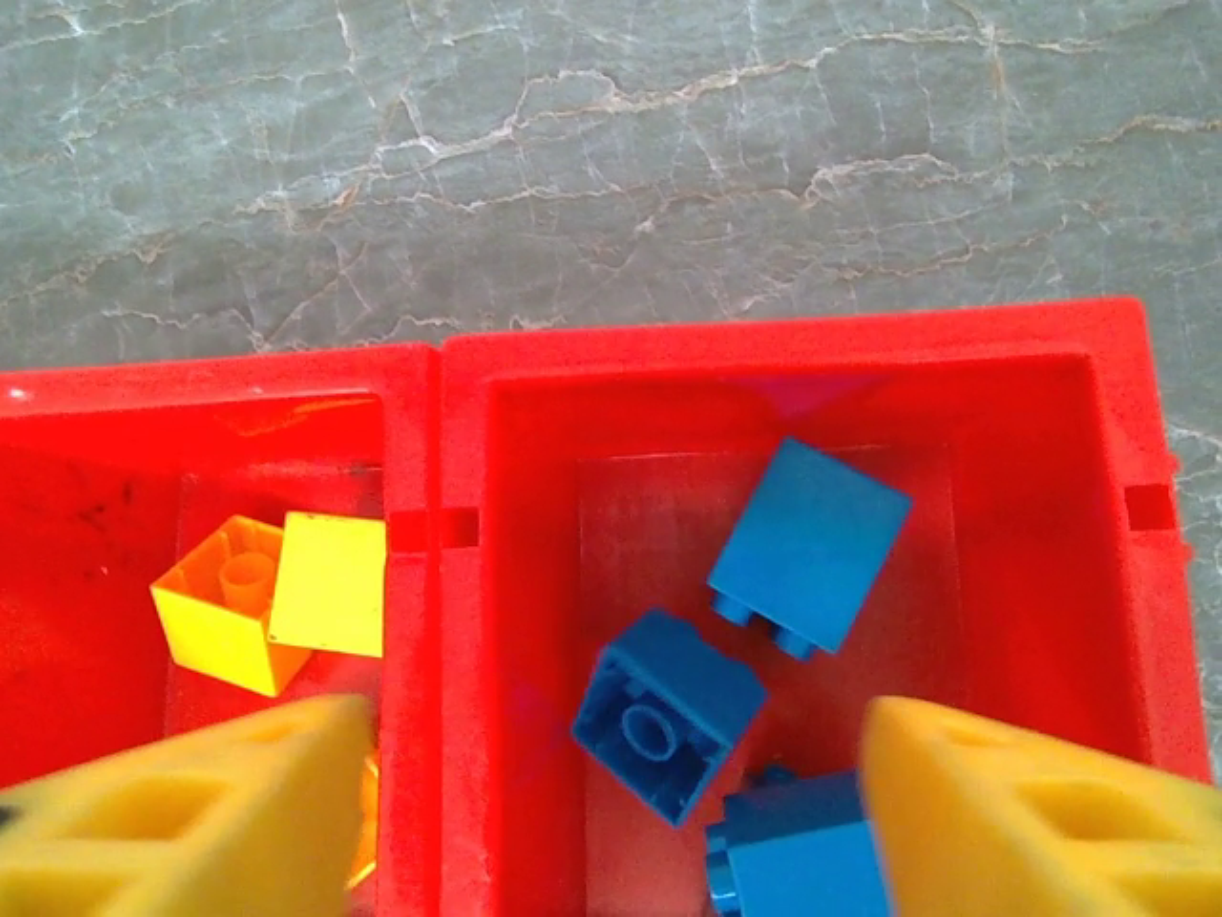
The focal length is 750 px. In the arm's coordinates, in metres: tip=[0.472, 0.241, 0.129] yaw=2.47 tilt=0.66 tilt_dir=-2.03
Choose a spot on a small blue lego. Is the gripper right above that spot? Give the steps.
Small blue lego: at (669, 707)
Spot straight below the gripper: (669, 678)
Offset right in the picture ~ -0.001 m
Offset up in the picture ~ -0.006 m
Picture right, in the arm's axes = (cos(yaw), sin(yaw)) = (cos(2.47), sin(2.47)) = (-0.783, 0.622)
Picture up, in the arm's axes = (-sin(yaw), cos(yaw)) = (-0.622, -0.783)
Move = offset right * picture right + offset up * picture up = -0.001 * (-0.783, 0.622) + (-0.006) * (-0.622, -0.783) = (0.005, 0.004) m
New position = tip + move = (0.472, 0.241) + (0.005, 0.004) = (0.477, 0.245) m
Length of the move = sqrt(0.005**2 + 0.004**2) = 0.006 m
Lined up (within 0.02 m)? 0.006 < 0.02, so yes
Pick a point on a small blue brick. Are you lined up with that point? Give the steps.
Small blue brick: at (791, 851)
Spot straight below the gripper: (669, 678)
Offset right in the picture ~ 0.022 m
Offset up in the picture ~ -0.026 m
Picture right, in the arm's axes = (cos(yaw), sin(yaw)) = (cos(2.47), sin(2.47)) = (-0.783, 0.622)
Picture up, in the arm's axes = (-sin(yaw), cos(yaw)) = (-0.622, -0.783)
Move = offset right * picture right + offset up * picture up = 0.022 * (-0.783, 0.622) + (-0.026) * (-0.622, -0.783) = (-0.001, 0.034) m
New position = tip + move = (0.472, 0.241) + (-0.001, 0.034) = (0.471, 0.275) m
Length of the move = sqrt((-0.001)**2 + 0.034**2) = 0.034 m
Lined up (within 0.02 m)? 0.034 >= 0.02, so no
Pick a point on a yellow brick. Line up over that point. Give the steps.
Yellow brick: at (329, 602)
Spot straight below the gripper: (669, 678)
Offset right in the picture ~ -0.082 m
Offset up in the picture ~ 0.015 m
Picture right, in the arm's axes = (cos(yaw), sin(yaw)) = (cos(2.47), sin(2.47)) = (-0.783, 0.622)
Picture up, in the arm's axes = (-sin(yaw), cos(yaw)) = (-0.622, -0.783)
Move = offset right * picture right + offset up * picture up = -0.082 * (-0.783, 0.622) + 0.015 * (-0.622, -0.783) = (0.055, -0.063) m
New position = tip + move = (0.472, 0.241) + (0.055, -0.063) = (0.527, 0.178) m
Length of the move = sqrt(0.055**2 + (-0.063)**2) = 0.084 m
Lined up before moving (within 0.02 m)? 0.084 >= 0.02, so no
